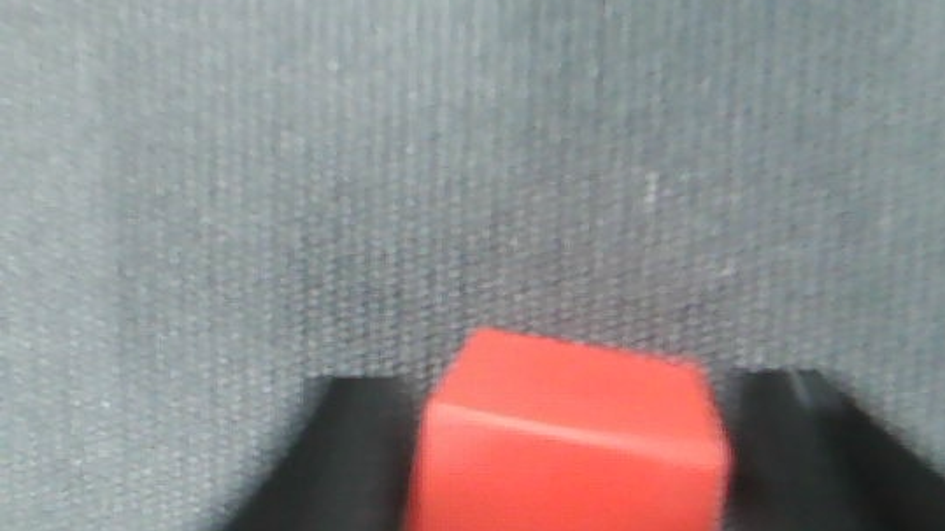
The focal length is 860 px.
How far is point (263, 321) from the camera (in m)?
0.132
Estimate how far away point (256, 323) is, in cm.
13.2
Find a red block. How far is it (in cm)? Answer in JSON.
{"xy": [567, 496], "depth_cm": 9.6}
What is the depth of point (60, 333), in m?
0.134
